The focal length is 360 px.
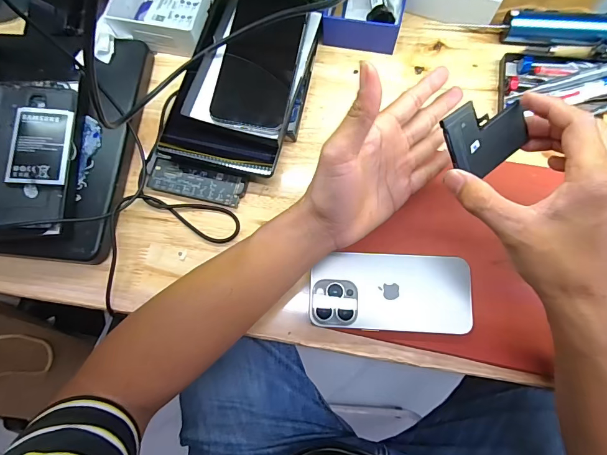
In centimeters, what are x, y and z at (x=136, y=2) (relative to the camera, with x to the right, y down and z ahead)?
(-20.1, -27.0, 43.1)

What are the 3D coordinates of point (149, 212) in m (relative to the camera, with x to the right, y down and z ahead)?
(-0.162, -0.015, 0.377)

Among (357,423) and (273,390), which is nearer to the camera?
(273,390)

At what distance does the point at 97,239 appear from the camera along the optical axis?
355 mm

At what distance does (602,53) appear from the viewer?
371 millimetres

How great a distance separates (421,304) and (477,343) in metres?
0.06

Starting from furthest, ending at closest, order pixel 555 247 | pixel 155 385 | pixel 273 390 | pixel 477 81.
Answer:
pixel 273 390, pixel 477 81, pixel 155 385, pixel 555 247

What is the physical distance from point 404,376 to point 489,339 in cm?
73.8

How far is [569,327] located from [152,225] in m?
0.37

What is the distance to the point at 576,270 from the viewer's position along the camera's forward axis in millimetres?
235

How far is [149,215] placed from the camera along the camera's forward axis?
1.236ft

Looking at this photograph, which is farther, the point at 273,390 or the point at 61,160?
the point at 273,390

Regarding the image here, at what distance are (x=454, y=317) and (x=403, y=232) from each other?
8.8cm

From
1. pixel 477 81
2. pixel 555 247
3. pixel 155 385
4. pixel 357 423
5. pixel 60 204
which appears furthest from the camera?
pixel 357 423

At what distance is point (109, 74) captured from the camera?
0.40 metres

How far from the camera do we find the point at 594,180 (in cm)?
22.4

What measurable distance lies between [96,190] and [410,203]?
0.32 meters

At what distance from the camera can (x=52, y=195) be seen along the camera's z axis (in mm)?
351

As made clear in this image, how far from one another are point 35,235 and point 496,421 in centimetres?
56.7

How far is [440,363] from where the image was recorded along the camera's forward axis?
1.080 feet

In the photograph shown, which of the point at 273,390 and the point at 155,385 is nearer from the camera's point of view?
the point at 155,385

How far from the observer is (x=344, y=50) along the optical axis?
41.9 cm

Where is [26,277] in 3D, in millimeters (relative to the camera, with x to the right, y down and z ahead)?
(-289, 52, 372)
